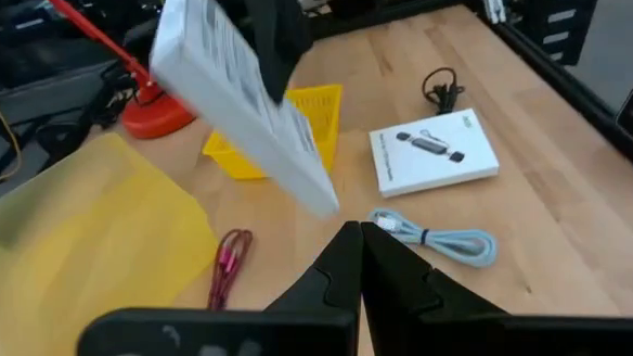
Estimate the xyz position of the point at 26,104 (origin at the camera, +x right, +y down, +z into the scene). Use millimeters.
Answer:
(-2603, -657, 3111)

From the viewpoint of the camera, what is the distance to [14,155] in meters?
2.477

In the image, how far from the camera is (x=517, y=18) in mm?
664

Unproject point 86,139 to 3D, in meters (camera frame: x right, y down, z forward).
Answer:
(-0.403, -0.067, 0.608)

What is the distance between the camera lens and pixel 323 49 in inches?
25.36

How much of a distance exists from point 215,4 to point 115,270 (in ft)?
1.030

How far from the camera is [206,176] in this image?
1.511 feet

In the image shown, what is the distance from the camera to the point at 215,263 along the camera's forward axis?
34.3 cm

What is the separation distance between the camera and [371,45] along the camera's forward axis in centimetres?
61.3

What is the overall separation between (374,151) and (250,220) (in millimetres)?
156

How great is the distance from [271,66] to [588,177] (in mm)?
315

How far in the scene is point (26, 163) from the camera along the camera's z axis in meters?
2.360

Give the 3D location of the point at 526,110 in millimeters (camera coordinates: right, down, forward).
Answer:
(247, -80, 412)

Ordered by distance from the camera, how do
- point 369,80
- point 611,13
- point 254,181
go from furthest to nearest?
point 611,13, point 369,80, point 254,181

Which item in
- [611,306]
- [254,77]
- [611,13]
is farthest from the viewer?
[611,13]

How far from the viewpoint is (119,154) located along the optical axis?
1.559 ft

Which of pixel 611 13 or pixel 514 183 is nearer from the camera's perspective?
pixel 514 183

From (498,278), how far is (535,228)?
63mm

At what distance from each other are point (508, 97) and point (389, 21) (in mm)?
319

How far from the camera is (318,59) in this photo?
0.620 meters

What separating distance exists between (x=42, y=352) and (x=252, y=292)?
0.180 metres

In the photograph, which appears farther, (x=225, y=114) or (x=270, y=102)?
(x=270, y=102)

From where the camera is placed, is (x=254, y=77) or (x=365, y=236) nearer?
(x=365, y=236)
